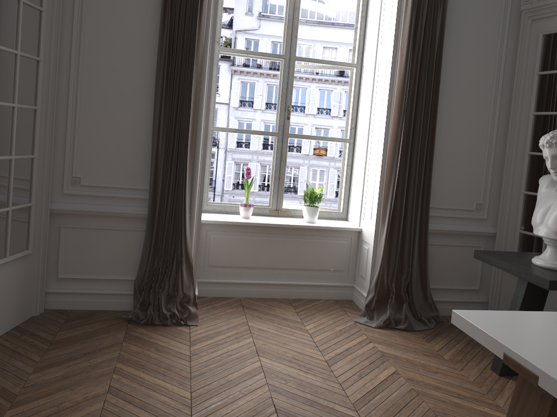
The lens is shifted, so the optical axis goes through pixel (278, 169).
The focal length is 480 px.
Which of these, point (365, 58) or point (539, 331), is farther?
point (365, 58)

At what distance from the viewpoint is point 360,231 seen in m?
4.42

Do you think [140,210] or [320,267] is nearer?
[140,210]

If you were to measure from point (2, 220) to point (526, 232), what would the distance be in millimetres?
3944

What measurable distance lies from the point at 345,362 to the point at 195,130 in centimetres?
201

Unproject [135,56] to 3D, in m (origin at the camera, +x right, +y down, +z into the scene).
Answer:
(-1.09, -0.86, 3.66)

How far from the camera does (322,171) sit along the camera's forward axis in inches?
299

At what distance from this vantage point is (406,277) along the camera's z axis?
13.1 feet

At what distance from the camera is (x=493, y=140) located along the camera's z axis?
427cm

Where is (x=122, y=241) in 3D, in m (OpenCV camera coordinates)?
(-1.21, 0.56, 3.74)

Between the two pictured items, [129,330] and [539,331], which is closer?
[539,331]

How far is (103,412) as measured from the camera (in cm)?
239

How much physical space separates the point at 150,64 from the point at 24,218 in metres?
1.42

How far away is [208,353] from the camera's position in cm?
315

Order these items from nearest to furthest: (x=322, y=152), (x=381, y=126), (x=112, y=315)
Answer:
(x=112, y=315)
(x=381, y=126)
(x=322, y=152)

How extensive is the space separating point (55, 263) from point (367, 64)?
10.5 feet

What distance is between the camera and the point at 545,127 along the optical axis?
3923 millimetres

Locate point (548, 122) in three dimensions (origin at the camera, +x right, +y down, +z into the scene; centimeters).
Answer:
(219, -38, 390)

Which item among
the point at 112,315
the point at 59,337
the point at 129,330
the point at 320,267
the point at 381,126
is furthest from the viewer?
the point at 320,267

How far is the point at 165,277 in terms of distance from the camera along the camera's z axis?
12.0 ft

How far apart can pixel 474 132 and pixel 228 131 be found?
2215 millimetres

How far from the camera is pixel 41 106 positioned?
3.36 m

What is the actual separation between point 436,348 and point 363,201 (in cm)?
143
